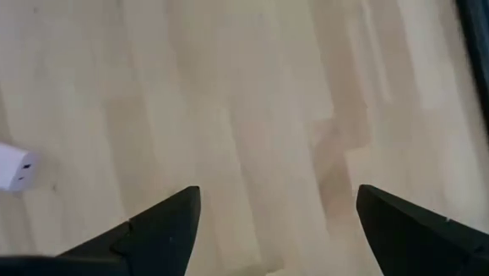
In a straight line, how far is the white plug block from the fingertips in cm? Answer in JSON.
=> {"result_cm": 30.0}
